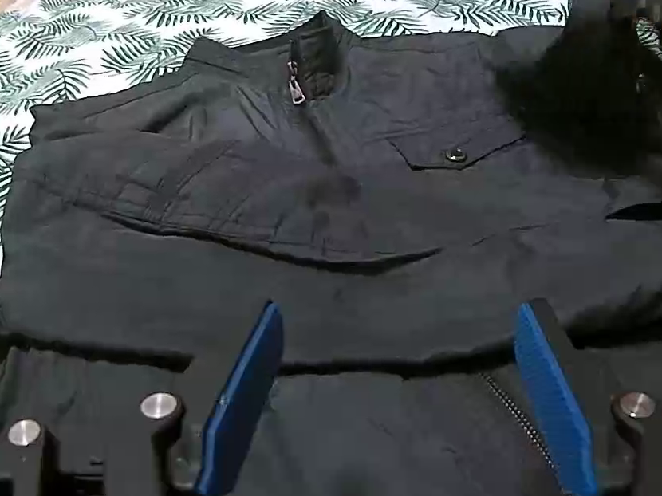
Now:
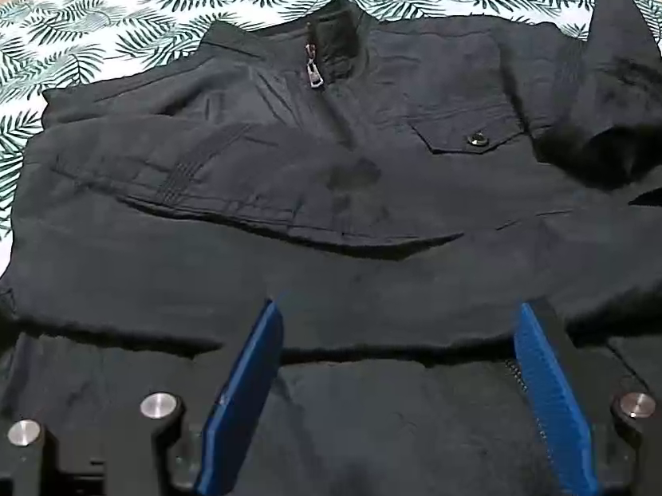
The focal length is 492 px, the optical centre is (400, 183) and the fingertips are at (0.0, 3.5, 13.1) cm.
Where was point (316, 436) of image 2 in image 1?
[295, 449]
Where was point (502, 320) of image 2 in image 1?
[479, 332]
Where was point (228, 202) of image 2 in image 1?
[212, 219]
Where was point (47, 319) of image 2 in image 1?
[36, 334]
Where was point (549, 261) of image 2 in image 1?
[524, 275]
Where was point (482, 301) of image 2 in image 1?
[458, 314]
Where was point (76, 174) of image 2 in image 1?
[63, 191]
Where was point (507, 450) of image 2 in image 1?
[484, 458]
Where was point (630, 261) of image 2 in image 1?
[605, 273]
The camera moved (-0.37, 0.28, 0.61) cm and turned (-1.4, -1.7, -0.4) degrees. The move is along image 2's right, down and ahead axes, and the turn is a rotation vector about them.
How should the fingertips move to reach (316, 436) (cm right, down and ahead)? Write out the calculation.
Match in image 1: (295, 449)
Lens distortion: too large to triangulate
Depth: about 17.0 cm
Right of the camera: about -3.2 cm
Down from the camera: about 9.8 cm
From the fingertips = (right, down, depth) - fingertips = (-3.2, 9.8, 17.0) - (0.0, 3.5, 13.1) = (-3.2, 6.3, 3.9) cm
Between the fingers? no
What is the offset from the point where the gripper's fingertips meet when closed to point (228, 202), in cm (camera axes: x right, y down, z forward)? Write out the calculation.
Match in image 1: (212, 219)
Lens distortion: small
Corrected for the turn = (212, 219) rotated by (1.4, 1.7, 0.4) degrees = (229, 205)
Disparity in y = 205 - 202 = 3 px, too small to triangulate
Depth: about 26.7 cm
Right of the camera: about -9.8 cm
Down from the camera: about 1.1 cm
From the fingertips = (right, down, depth) - fingertips = (-9.8, 1.1, 26.7) - (0.0, 3.5, 13.1) = (-9.8, -2.4, 13.6) cm
Between the fingers? no
